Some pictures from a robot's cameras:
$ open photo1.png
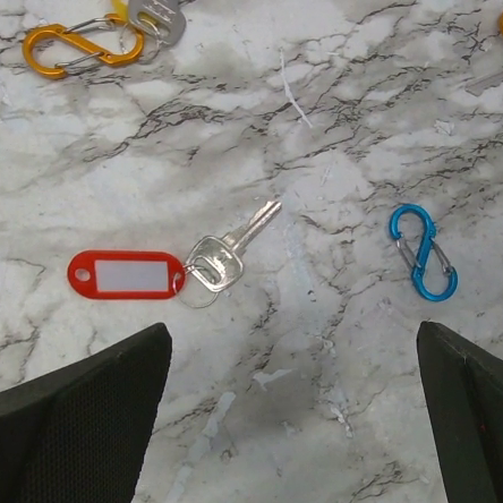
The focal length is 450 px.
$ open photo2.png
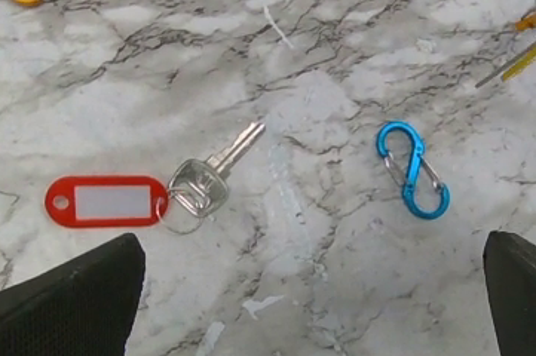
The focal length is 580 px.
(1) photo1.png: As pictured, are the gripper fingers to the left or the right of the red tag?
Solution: right
